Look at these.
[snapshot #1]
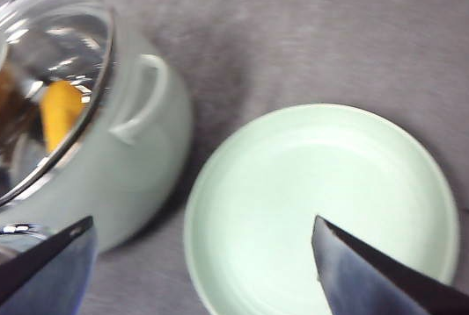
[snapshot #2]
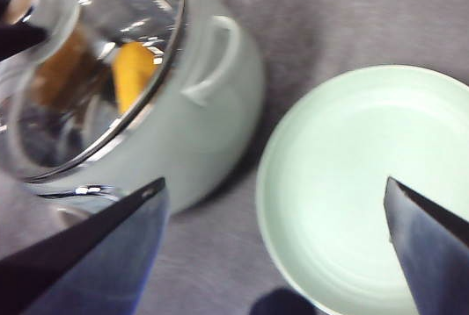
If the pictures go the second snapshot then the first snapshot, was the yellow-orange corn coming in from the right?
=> yes
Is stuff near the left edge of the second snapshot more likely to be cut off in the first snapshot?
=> yes
